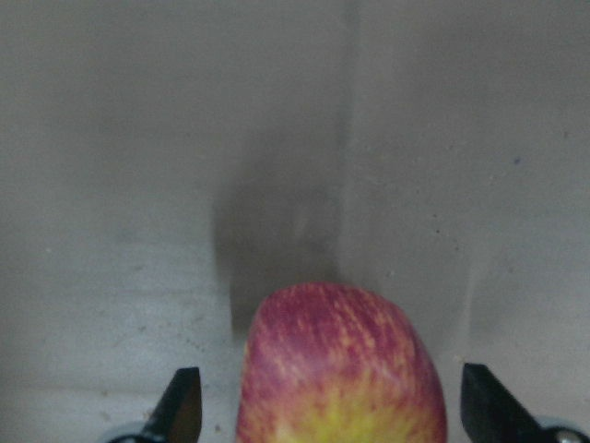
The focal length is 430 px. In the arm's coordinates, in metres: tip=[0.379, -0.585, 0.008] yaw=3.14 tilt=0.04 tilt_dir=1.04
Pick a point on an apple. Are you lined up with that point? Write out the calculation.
Apple: pixel (338, 369)
Going straight down, the gripper lands at: (328, 372)
Error right in the image: about -0.001 m
Error up in the image: about 0.030 m
Image right, in the arm's axes = (cos(yaw), sin(yaw)) = (cos(3.14), sin(3.14)) = (-1.000, 0.002)
Image up, in the arm's axes = (-sin(yaw), cos(yaw)) = (-0.002, -1.000)
Move = error right * image right + error up * image up = -0.001 * (-1.000, 0.002) + 0.030 * (-0.002, -1.000) = (0.001, -0.030) m
Goal = tip + move = (0.379, -0.585) + (0.001, -0.030) = (0.380, -0.615) m
Distance to move = sqrt(0.001^2 + (-0.030)^2) = 0.030 m
Lined up (within 0.02 m)? 0.030 >= 0.02, so no
